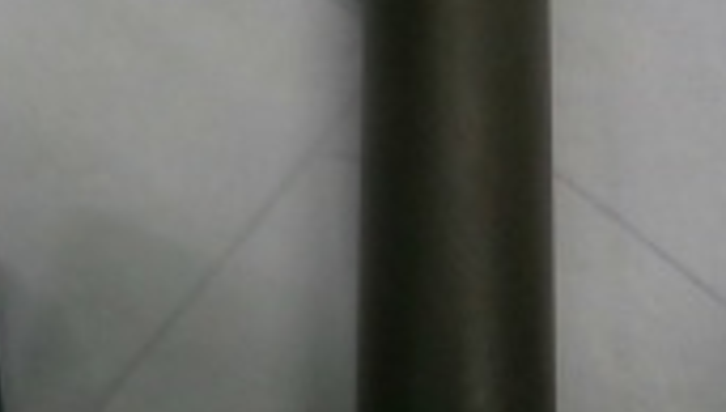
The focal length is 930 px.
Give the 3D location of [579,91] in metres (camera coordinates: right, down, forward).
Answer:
(0.024, -0.013, 0.102)

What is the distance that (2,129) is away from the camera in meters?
0.103

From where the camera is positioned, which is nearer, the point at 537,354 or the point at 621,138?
the point at 537,354

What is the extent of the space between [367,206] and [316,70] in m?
0.021

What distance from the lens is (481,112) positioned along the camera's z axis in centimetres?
8.7

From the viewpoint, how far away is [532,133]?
8.9 centimetres

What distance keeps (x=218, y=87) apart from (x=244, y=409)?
3.5cm

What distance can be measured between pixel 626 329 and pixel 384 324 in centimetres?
3.0

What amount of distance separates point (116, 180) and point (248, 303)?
0.79 inches

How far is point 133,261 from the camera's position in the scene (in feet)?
0.331

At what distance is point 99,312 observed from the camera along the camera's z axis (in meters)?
0.100

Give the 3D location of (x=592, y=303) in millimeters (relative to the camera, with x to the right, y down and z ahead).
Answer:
(25, 11, 100)

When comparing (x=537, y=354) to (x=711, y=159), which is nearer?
(x=537, y=354)

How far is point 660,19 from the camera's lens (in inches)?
4.07

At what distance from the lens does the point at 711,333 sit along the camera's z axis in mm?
100

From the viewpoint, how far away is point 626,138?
0.102 meters

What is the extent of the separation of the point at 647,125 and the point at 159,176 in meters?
0.054

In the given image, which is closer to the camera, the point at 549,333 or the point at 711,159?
the point at 549,333

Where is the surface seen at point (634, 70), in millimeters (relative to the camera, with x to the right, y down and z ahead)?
(30, -15, 103)

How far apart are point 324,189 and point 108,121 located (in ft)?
0.083

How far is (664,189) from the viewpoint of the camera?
10.1cm
